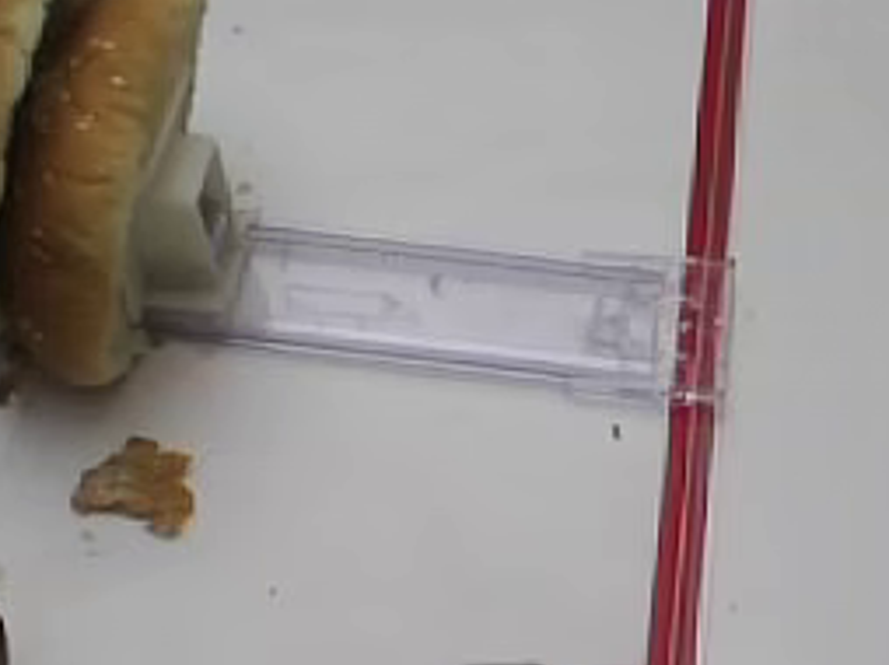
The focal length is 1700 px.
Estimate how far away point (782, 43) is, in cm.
36.7
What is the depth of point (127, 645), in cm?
28.4
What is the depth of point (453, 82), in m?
0.36
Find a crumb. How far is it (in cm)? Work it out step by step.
Position in the image: (134, 484)
Opposite edges: (90, 469), (194, 499)
Apparent size = √((194 − 90)² + (499 − 469)²) = 108 px
Physical size ≈ 2.0 cm
Depth = focal length × physical size / apparent size = 1700 × 2.0 / 108 = 31.5 cm
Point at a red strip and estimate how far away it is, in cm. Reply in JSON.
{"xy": [705, 211], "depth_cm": 34.0}
